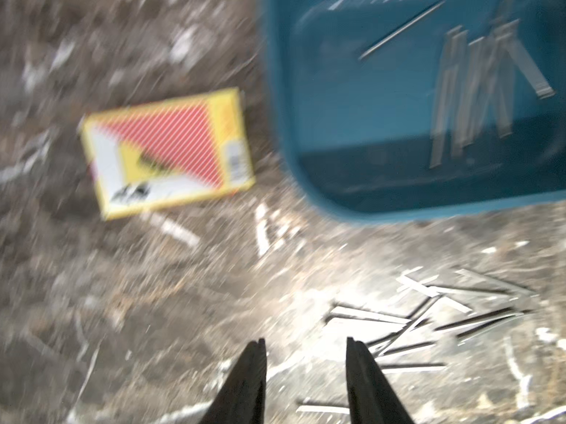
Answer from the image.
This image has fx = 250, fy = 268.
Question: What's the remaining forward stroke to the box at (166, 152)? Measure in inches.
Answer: About 4.4 inches

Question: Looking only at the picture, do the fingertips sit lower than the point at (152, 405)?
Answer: No

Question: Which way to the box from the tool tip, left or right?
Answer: Left

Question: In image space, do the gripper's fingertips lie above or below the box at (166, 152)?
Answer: Below

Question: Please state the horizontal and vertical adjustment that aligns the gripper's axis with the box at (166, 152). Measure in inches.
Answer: Left: 4.0 inches and up: 1.8 inches

